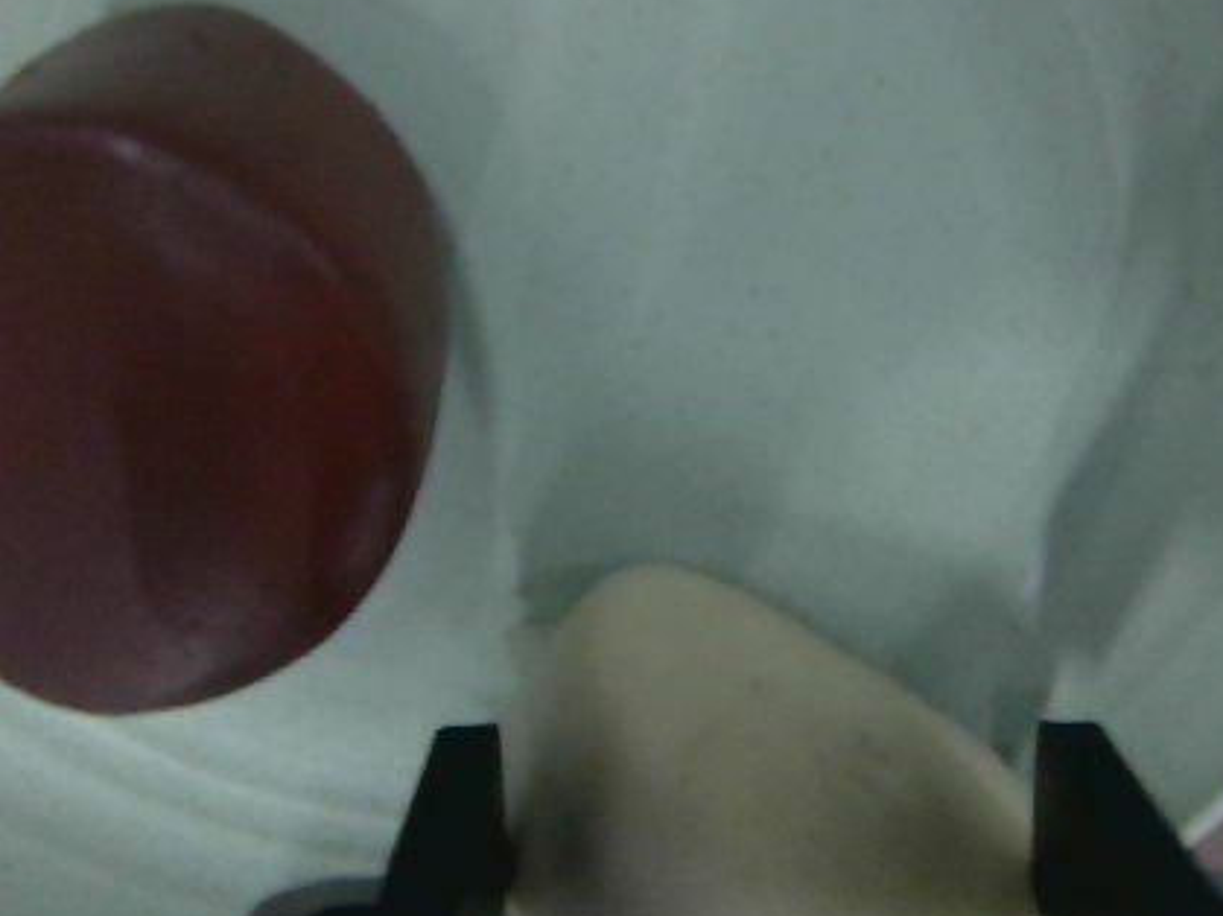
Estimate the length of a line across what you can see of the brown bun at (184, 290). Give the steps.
Physical size: about 6.5 cm
Edge pixels: (164, 709), (198, 7)
Size in the image = sqrt((198 - 164)^2 + (709 - 7)^2) = 703 px
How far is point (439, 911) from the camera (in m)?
0.116
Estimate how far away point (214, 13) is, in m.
0.128
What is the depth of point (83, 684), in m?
0.123
